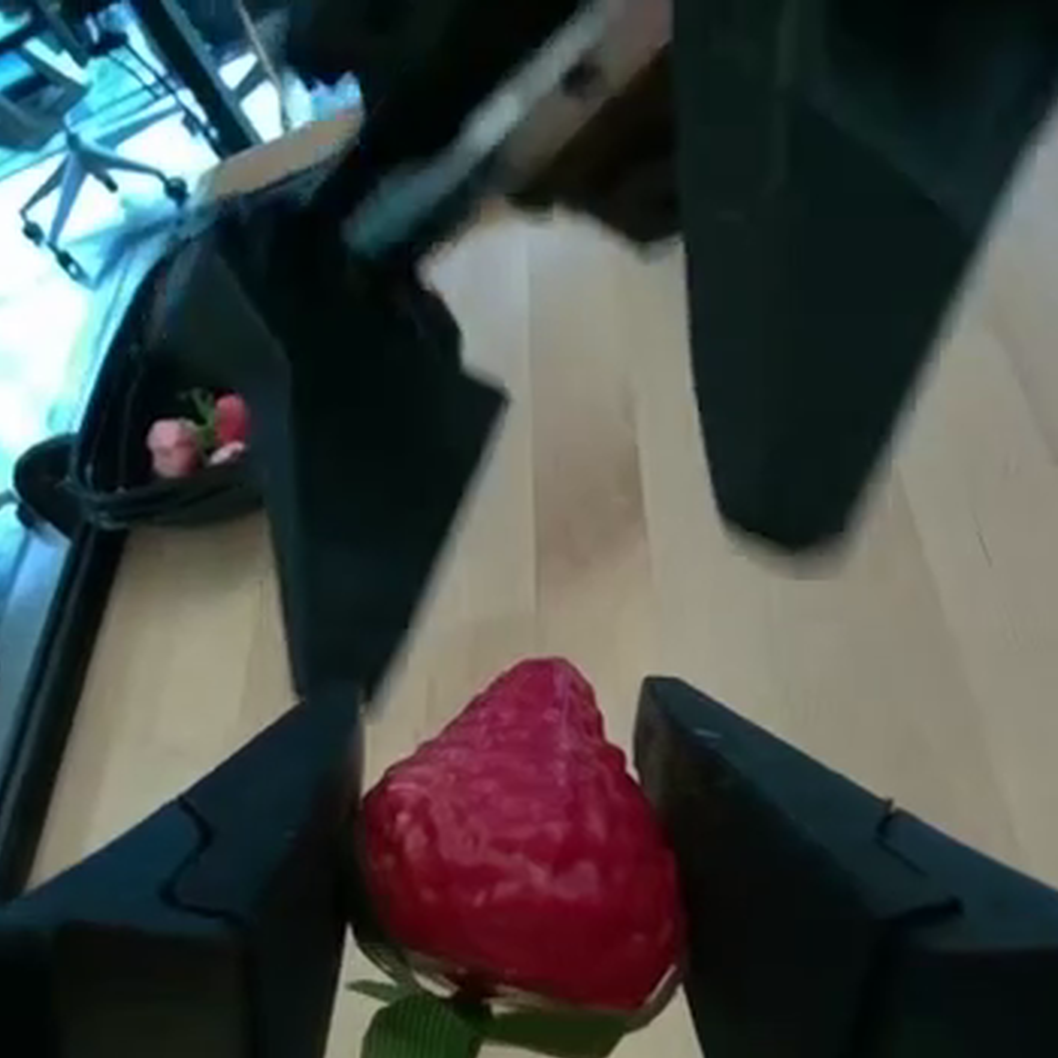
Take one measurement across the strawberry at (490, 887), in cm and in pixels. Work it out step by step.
True size ≈ 2.6 cm
Opposite edges: (381, 942), (652, 807)
Size in pixels = sqrt((652 - 381)^2 + (942 - 807)^2) = 303 px
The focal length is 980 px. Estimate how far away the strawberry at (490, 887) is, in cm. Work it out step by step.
Distance from the camera = focal length * true size / size in pixels = 980 * 2.6 / 303 = 8.4 cm
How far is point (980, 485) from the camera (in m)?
0.330
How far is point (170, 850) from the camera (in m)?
0.066
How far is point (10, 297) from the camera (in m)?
2.831
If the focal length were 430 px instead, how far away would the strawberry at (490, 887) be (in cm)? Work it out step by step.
Distance from the camera = focal length * true size / size in pixels = 430 * 2.6 / 303 = 3.7 cm
